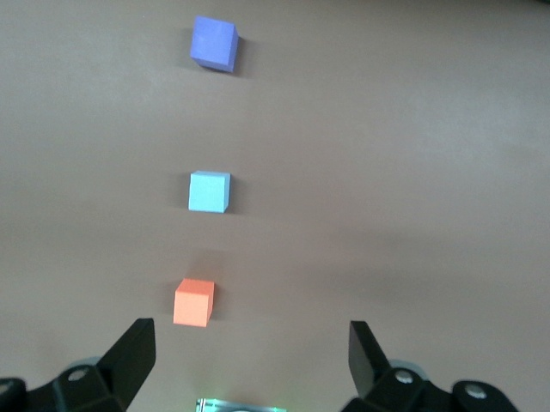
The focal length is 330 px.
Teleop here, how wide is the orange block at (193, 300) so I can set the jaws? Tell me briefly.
Something like 6.7 centimeters.
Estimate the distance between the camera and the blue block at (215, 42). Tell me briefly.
Depth: 50.7 centimeters.
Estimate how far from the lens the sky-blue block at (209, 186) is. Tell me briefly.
54.6 centimeters, roughly.
